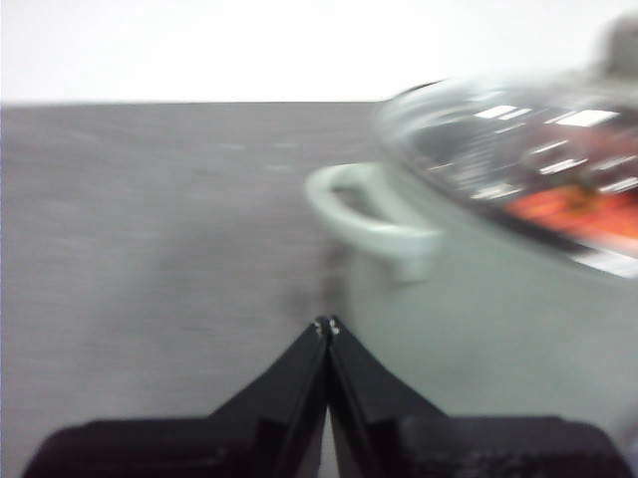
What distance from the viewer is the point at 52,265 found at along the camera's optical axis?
13.61 inches

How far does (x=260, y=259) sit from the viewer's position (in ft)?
1.203

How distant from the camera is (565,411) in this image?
20.2 cm

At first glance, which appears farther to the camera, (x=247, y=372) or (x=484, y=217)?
(x=247, y=372)

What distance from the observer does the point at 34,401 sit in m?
0.246

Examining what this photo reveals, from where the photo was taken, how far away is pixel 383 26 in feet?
2.377

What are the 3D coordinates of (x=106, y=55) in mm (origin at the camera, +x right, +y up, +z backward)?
(-317, 266, -656)

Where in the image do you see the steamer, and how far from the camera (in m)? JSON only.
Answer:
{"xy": [497, 320], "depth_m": 0.176}

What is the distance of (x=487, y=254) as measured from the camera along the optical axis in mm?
168

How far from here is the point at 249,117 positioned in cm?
66.3

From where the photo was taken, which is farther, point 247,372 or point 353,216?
point 247,372

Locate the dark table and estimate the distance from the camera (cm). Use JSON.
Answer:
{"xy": [150, 249], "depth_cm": 37.1}

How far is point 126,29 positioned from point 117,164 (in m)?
0.263

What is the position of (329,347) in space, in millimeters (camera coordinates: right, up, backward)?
(1, -26, -109)

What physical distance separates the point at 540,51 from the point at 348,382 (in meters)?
0.887

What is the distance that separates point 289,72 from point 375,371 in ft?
2.303

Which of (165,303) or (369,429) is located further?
(165,303)

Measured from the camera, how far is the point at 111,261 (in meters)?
0.355

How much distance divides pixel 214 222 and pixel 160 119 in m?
0.298

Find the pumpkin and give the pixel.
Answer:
(572, 211)

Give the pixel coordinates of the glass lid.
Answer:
(518, 149)
